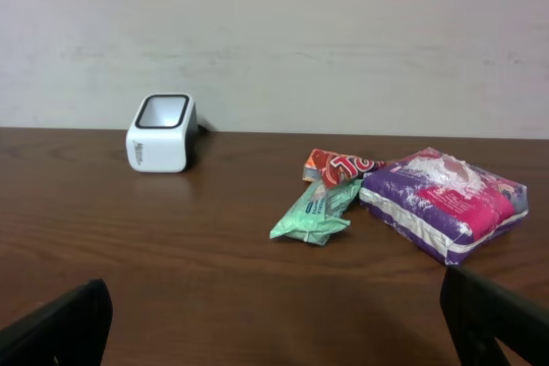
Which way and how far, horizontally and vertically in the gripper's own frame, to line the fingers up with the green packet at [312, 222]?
0.045 meters to the right, 0.108 meters down
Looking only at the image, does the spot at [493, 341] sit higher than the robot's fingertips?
no
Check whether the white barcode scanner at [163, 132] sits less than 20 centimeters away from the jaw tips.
no
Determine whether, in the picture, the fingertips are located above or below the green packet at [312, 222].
below
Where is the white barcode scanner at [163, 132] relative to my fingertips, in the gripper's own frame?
0.154 meters to the left, 0.063 meters down, 0.392 meters forward
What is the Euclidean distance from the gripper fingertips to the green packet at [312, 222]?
0.250 meters
